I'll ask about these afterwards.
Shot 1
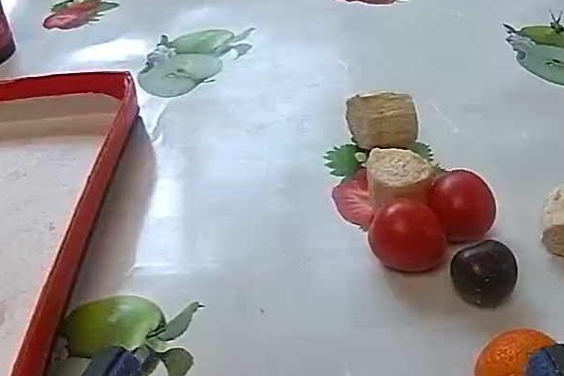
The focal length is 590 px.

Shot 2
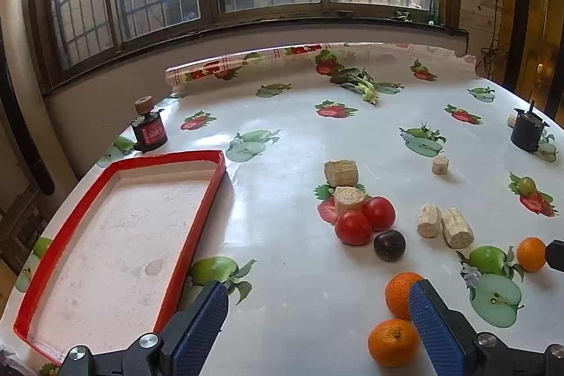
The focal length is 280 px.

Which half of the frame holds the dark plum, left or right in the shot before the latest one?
right

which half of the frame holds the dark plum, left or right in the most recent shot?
right

